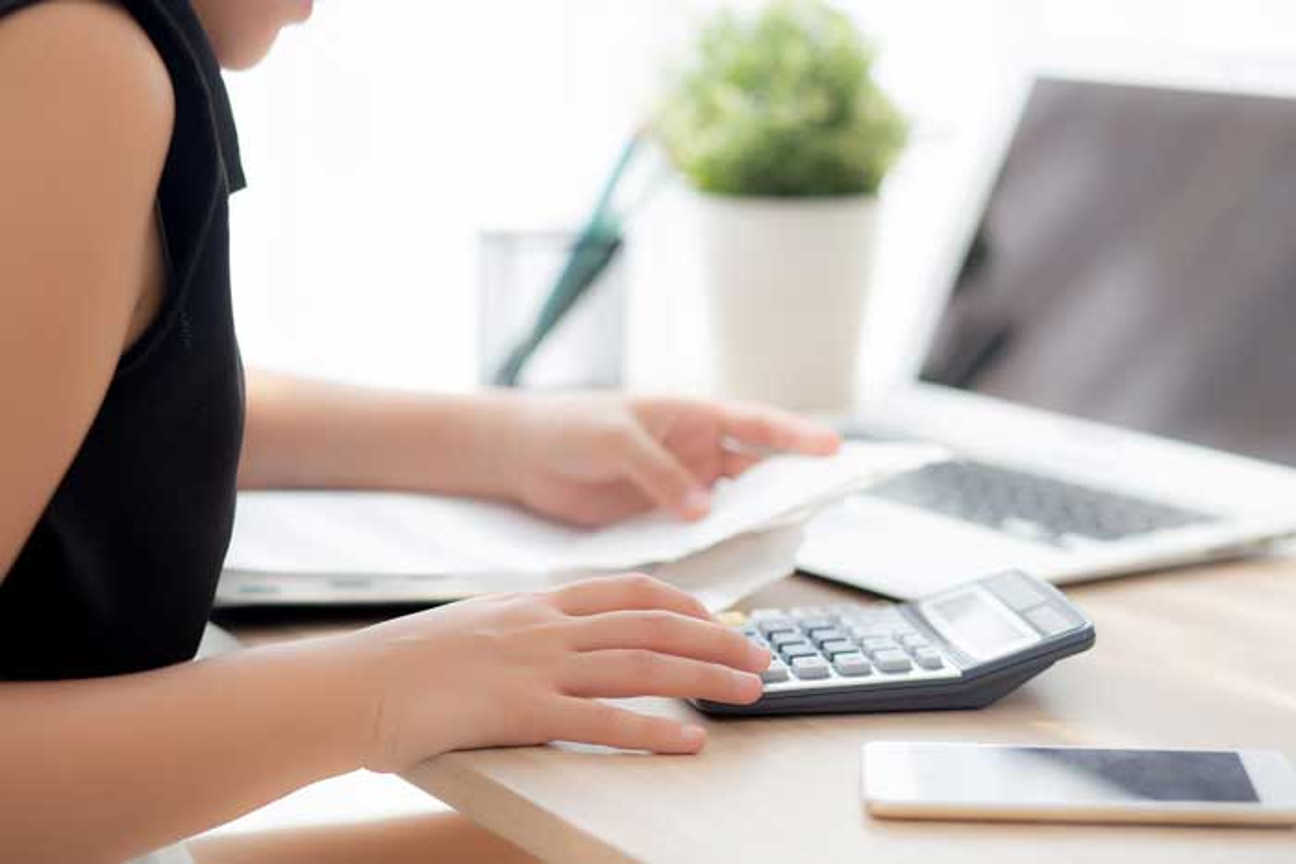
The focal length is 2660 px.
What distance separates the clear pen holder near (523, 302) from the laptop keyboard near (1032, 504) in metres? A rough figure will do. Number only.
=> 0.4
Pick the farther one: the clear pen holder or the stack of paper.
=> clear pen holder
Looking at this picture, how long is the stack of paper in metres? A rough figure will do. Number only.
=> 0.3
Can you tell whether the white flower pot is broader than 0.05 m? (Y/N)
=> Y
